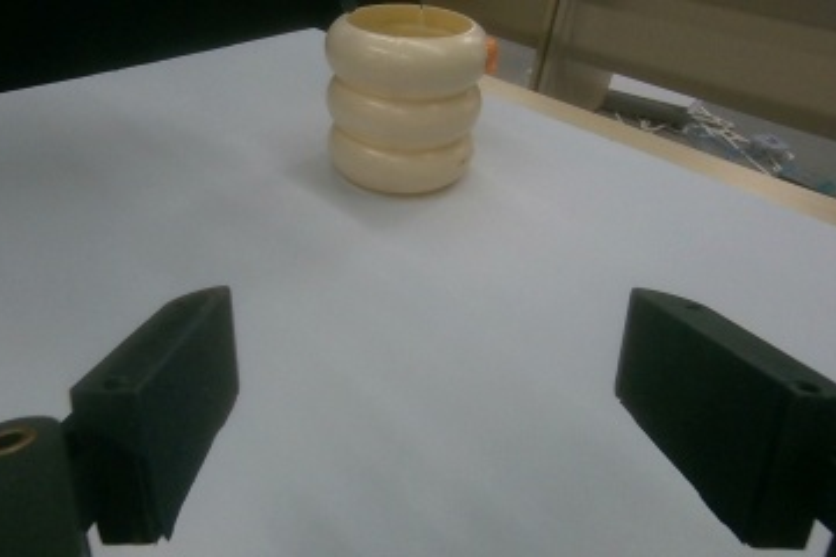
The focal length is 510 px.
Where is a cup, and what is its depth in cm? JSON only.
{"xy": [407, 49], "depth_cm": 28.0}
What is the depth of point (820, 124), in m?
1.362
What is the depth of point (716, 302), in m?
0.279
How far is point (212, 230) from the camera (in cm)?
30.3
